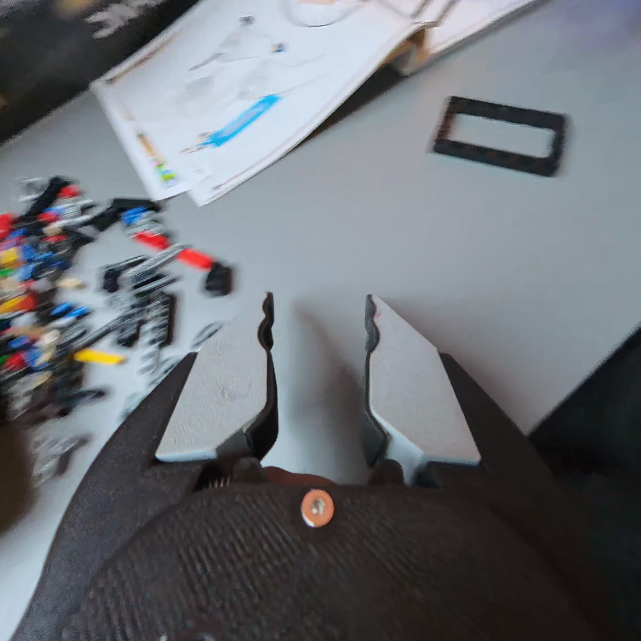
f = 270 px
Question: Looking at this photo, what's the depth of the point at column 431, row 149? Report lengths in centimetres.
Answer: Maybe 20.6 cm.

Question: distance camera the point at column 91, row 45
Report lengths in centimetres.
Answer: Maybe 25.1 cm.

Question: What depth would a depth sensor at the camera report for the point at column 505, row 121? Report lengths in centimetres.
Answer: The point at column 505, row 121 sits about 21.1 cm away.

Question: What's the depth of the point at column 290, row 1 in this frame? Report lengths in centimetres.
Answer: Approximately 23.8 cm.

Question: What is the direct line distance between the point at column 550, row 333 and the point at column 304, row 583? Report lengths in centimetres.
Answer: 18.2 cm or so.

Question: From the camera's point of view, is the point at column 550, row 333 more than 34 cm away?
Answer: nope

